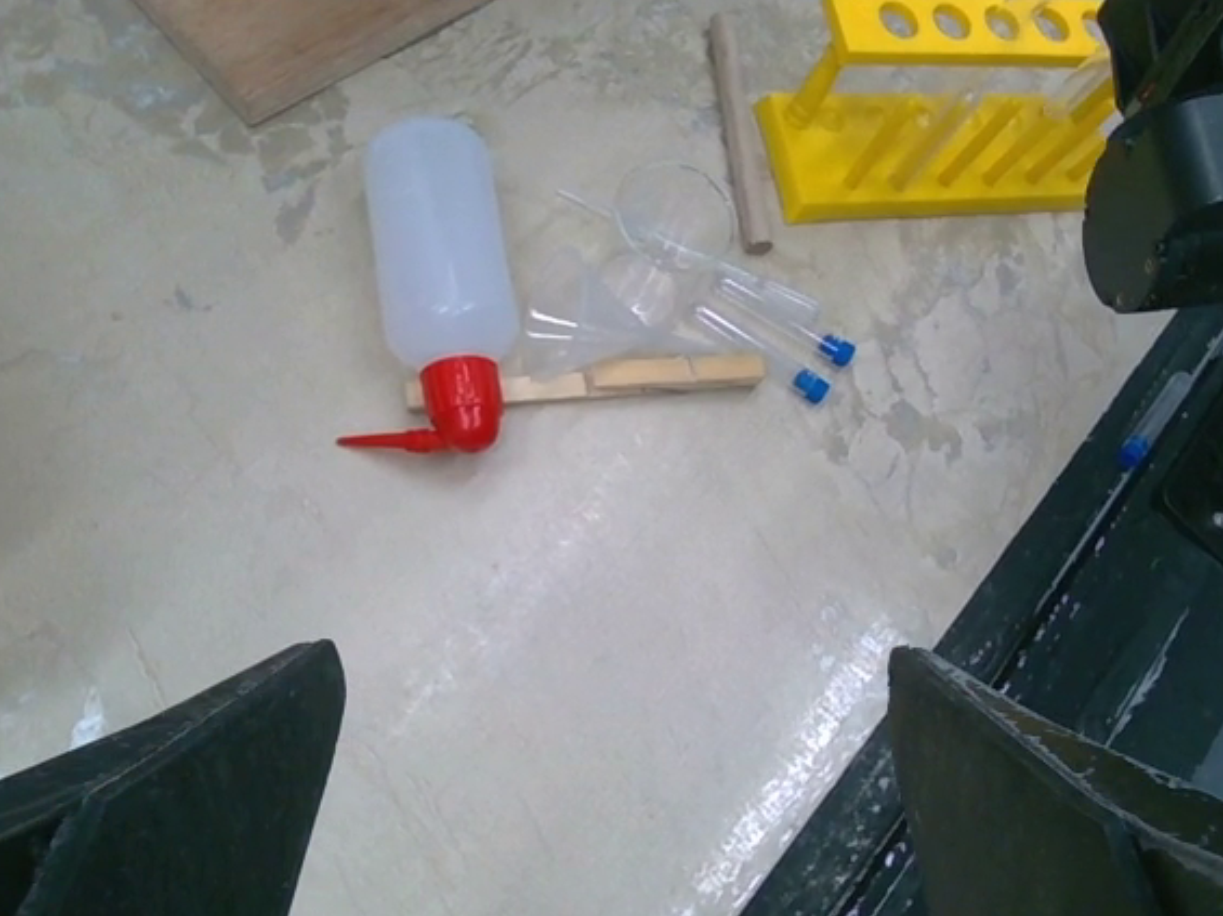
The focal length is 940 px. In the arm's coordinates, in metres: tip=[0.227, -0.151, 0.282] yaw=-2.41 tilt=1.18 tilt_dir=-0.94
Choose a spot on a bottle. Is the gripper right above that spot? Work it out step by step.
Bottle: pixel (431, 202)
Going straight down, the gripper lands at: (476, 765)
Error right in the picture ≈ -0.039 m
Error up in the picture ≈ 0.233 m
Picture right, in the arm's axes = (cos(yaw), sin(yaw)) = (cos(-2.41), sin(-2.41)) = (-0.744, -0.668)
Picture up, in the arm's axes = (-sin(yaw), cos(yaw)) = (0.668, -0.744)
Move = error right × picture right + error up × picture up = -0.039 × (-0.744, -0.668) + 0.233 × (0.668, -0.744) = (0.185, -0.147) m
Target = tip + move = (0.227, -0.151) + (0.185, -0.147) = (0.412, -0.298) m
Distance to move = √(0.185² + (-0.147)²) = 0.236 m
Lined up (within 0.02 m)? 0.236 ≥ 0.02, so no
